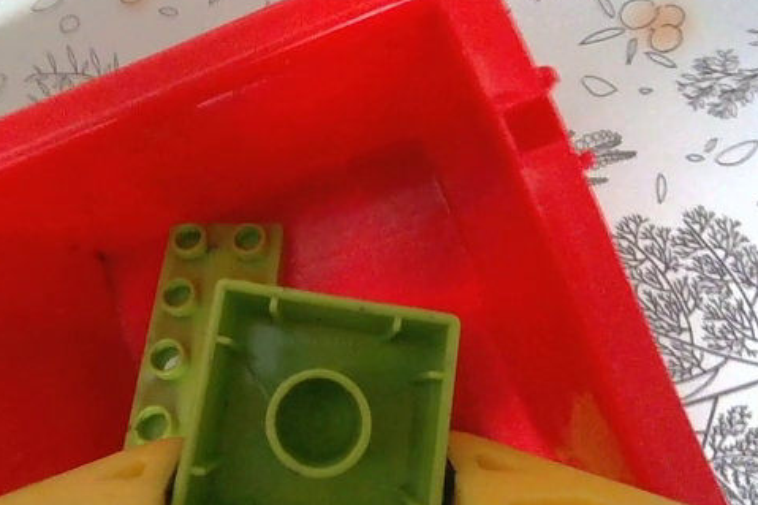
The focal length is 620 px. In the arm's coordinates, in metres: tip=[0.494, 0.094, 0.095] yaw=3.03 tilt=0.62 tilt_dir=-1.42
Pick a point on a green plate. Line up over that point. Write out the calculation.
Green plate: at (187, 309)
Going straight down, the gripper lands at: (308, 464)
Gap right in the image ≈ -0.038 m
Gap up in the image ≈ 0.025 m
Image right, in the arm's axes = (cos(yaw), sin(yaw)) = (cos(3.03), sin(3.03)) = (-0.994, 0.111)
Image up, in the arm's axes = (-sin(yaw), cos(yaw)) = (-0.111, -0.994)
Move = gap right × image right + gap up × image up = -0.038 × (-0.994, 0.111) + 0.025 × (-0.111, -0.994) = (0.035, -0.029) m
New position = tip + move = (0.494, 0.094) + (0.035, -0.029) = (0.529, 0.065) m
Distance to move = √(0.035² + (-0.029)²) = 0.045 m
Lined up already (within 0.02 m)? 0.045 ≥ 0.02, so no
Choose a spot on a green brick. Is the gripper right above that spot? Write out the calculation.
Green brick: at (322, 420)
Going straight down, the gripper lands at: (308, 464)
Gap right in the image ≈ 0.004 m
Gap up in the image ≈ 0.008 m
Image right, in the arm's axes = (cos(yaw), sin(yaw)) = (cos(3.03), sin(3.03)) = (-0.994, 0.111)
Image up, in the arm's axes = (-sin(yaw), cos(yaw)) = (-0.111, -0.994)
Move = gap right × image right + gap up × image up = 0.004 × (-0.994, 0.111) + 0.008 × (-0.111, -0.994) = (-0.005, -0.008) m
New position = tip + move = (0.494, 0.094) + (-0.005, -0.008) = (0.489, 0.086) m
Distance to move = √((-0.005)² + (-0.008)²) = 0.009 m
Lined up (within 0.02 m)? 0.009 < 0.02, so yes
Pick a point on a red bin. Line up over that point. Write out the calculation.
Red bin: at (265, 24)
Going straight down, the gripper lands at: (308, 464)
Gap right in the image ≈ -0.005 m
Gap up in the image ≈ 0.069 m
Image right, in the arm's axes = (cos(yaw), sin(yaw)) = (cos(3.03), sin(3.03)) = (-0.994, 0.111)
Image up, in the arm's axes = (-sin(yaw), cos(yaw)) = (-0.111, -0.994)
Move = gap right × image right + gap up × image up = -0.005 × (-0.994, 0.111) + 0.069 × (-0.111, -0.994) = (-0.003, -0.069) m
New position = tip + move = (0.494, 0.094) + (-0.003, -0.069) = (0.491, 0.025) m
Distance to move = √((-0.003)² + (-0.069)²) = 0.069 m
Lined up already (within 0.02 m)? 0.069 ≥ 0.02, so no
